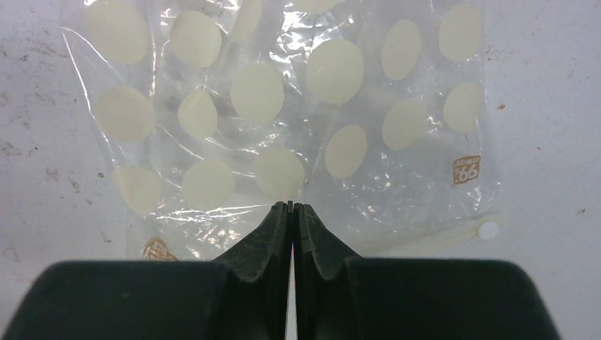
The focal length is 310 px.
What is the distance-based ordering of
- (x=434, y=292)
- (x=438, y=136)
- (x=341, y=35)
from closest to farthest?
(x=434, y=292) < (x=341, y=35) < (x=438, y=136)

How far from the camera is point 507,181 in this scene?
222 mm

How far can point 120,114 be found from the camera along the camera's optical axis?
20.0cm

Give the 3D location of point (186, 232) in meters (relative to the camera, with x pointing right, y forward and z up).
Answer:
(-0.077, 0.212, -0.044)

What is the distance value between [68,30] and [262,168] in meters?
0.150

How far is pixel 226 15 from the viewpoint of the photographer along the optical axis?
189 mm

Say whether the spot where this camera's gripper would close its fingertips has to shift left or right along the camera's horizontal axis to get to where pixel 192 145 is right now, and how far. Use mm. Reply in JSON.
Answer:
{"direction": "left", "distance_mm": 66}

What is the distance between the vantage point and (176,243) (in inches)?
8.43

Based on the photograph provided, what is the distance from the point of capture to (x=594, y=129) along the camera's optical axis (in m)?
0.214

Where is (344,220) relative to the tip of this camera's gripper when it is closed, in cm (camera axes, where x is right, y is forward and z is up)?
(3.7, 7.5, -1.9)

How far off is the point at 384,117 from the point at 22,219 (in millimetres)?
268

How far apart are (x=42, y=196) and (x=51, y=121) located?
0.182 feet

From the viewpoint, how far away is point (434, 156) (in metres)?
0.216

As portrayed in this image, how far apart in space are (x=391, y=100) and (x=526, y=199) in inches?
5.07

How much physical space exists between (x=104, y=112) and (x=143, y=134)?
3.0cm

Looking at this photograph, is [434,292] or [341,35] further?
[341,35]

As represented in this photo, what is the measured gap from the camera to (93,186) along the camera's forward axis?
0.707 feet

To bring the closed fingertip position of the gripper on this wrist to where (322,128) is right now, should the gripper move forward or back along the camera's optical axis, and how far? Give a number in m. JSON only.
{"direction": "forward", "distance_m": 0.056}

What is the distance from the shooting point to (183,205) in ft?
0.680

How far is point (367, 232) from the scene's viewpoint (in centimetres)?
22.8

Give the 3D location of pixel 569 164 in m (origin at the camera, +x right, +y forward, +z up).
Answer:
(0.196, 0.220, 0.003)

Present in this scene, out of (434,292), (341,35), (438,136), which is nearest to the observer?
(434,292)

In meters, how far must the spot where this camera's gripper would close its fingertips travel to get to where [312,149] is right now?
0.069

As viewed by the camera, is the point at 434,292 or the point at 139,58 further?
the point at 139,58

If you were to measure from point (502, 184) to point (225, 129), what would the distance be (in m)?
0.200

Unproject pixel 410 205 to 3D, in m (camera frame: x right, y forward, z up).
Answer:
(0.082, 0.224, -0.026)
